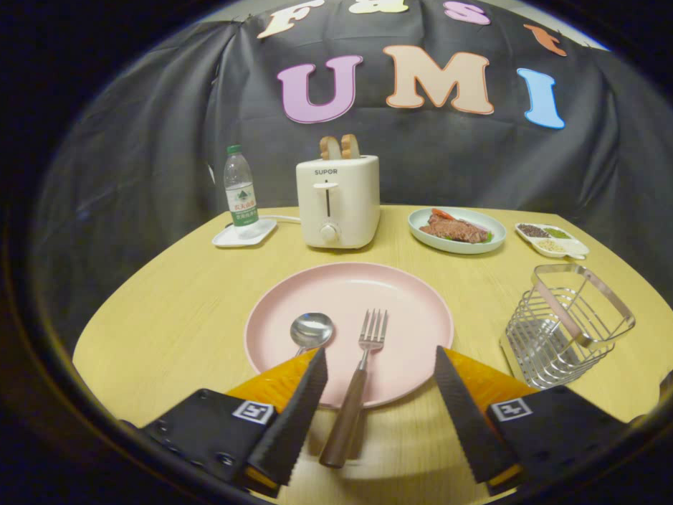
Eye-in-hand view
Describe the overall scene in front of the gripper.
A light wood-coloured table is set with a pink plate, cutlery, a white toaster holding bread, a bottle, a dish of food, a small divided dish and a wire basket. Behind it hangs a dark cloth decorated with colourful letters. The gripper's two fingers reach in from the bottom of the view.

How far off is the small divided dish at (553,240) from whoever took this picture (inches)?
13.8

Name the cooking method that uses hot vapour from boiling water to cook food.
Steaming

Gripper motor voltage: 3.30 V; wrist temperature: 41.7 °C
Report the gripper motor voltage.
3.30 V

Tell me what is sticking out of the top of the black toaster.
The toaster is white; bread is sticking out.

